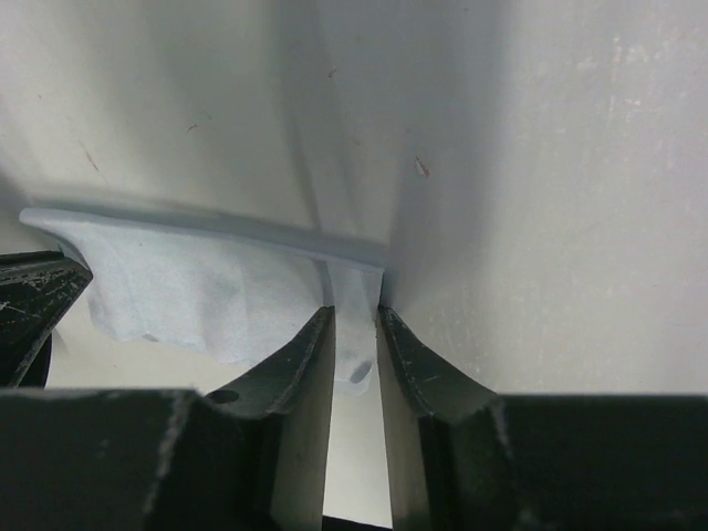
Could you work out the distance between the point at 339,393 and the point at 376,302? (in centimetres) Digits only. 5.7
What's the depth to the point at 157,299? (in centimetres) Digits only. 18.0
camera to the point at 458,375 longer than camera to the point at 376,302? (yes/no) No.
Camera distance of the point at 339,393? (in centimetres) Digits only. 18.3
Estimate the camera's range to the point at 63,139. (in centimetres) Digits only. 14.6
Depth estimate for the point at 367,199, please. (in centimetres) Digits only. 12.7
